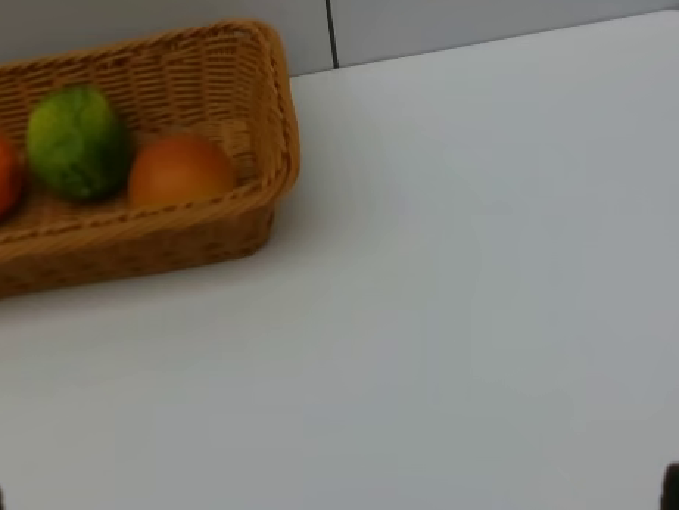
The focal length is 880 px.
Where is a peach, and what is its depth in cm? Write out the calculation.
Pixel: (178, 173)
Endpoints: (129, 175), (231, 160)
Apparent size = √((231 - 129)² + (175 - 160)²) = 103 px
True size ≈ 6.3 cm
Distance from the camera = focal length · true size / apparent size = 880 · 6.3 / 103 = 53.8 cm
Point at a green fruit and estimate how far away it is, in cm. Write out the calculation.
Pixel: (75, 143)
Endpoints: (79, 86), (79, 202)
Apparent size = 202 - 86 = 116 px
True size ≈ 7.4 cm
Distance from the camera = focal length · true size / apparent size = 880 · 7.4 / 116 = 56.1 cm
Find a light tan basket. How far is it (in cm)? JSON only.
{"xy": [261, 126], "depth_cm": 59.3}
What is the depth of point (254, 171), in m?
0.600
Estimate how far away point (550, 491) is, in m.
0.411
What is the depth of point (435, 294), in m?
0.508
